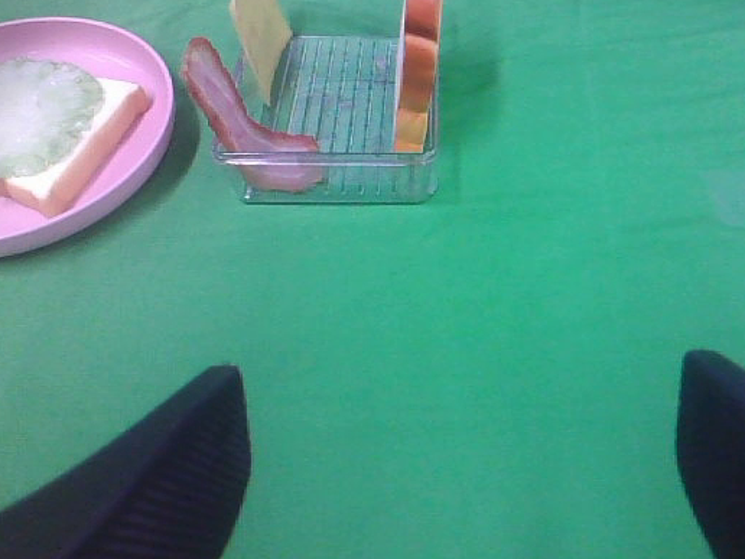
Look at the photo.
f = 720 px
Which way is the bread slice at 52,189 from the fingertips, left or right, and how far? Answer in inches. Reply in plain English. The lateral offset of the bread slice at 52,189 from the gripper fingertips is 9.2 inches left.
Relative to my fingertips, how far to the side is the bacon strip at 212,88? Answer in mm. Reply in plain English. Taken left-right from the claw, the bacon strip at 212,88 is located 135 millimetres left.
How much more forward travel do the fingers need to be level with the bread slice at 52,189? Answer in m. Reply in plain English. Only counting the approach direction, the bread slice at 52,189 is forward of the fingertip plane by 0.319 metres.
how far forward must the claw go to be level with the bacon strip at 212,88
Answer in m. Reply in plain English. The fingertips would draw level with the bacon strip at 212,88 after a forward move of 0.326 metres.
